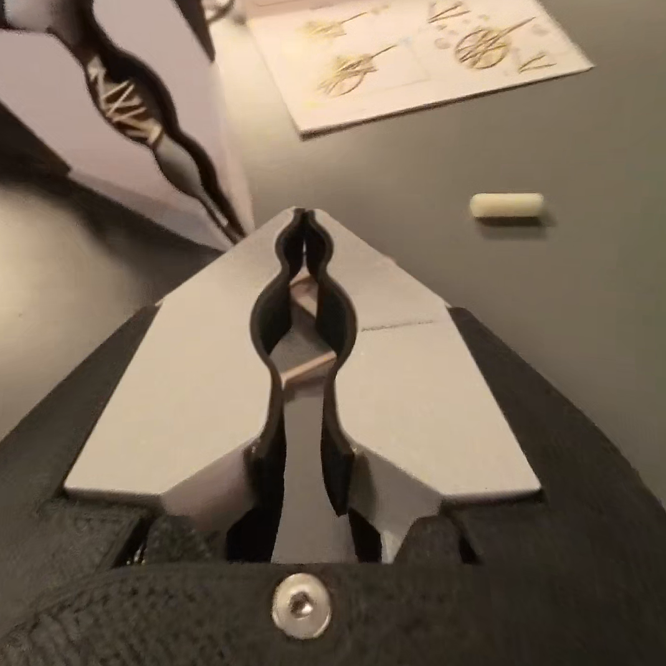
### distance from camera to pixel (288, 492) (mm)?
165

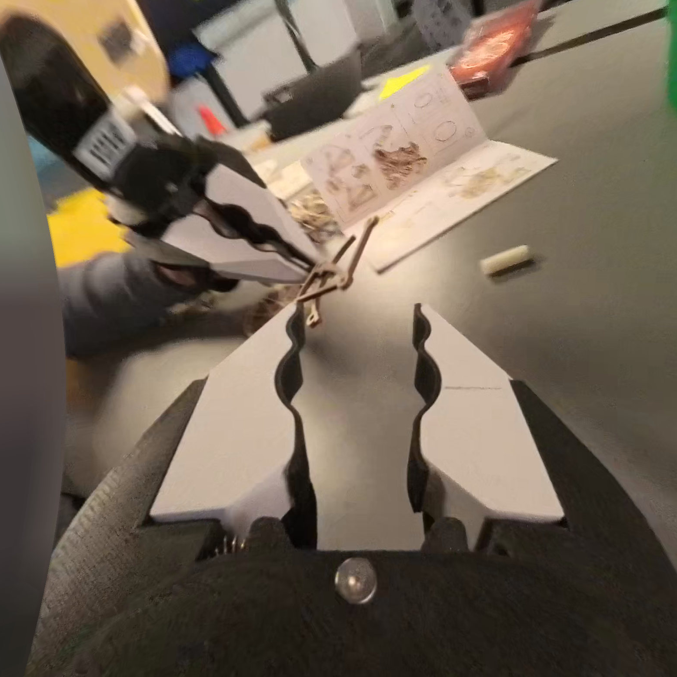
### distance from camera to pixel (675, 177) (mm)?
199

